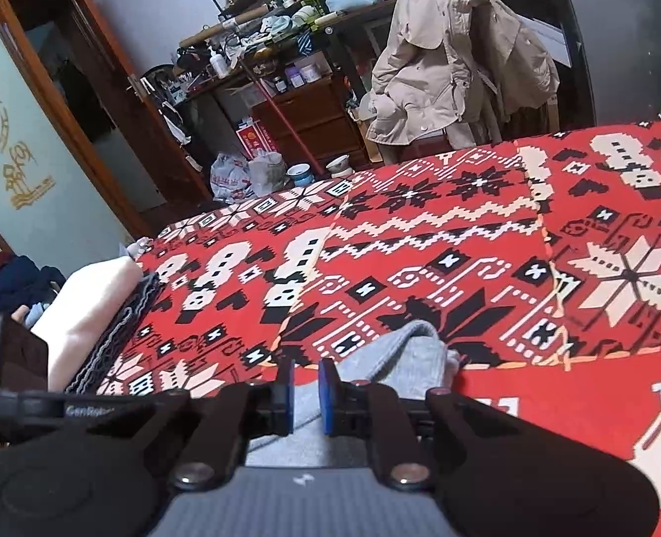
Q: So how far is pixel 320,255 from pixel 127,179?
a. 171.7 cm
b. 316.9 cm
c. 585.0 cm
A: b. 316.9 cm
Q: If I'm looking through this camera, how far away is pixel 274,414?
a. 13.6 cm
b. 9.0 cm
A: b. 9.0 cm
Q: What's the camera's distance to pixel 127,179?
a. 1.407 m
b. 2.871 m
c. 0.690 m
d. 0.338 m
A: b. 2.871 m
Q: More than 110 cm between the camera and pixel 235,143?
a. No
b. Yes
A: b. Yes
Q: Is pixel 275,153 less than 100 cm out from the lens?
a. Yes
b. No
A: b. No
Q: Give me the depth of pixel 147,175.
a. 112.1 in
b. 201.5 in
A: a. 112.1 in
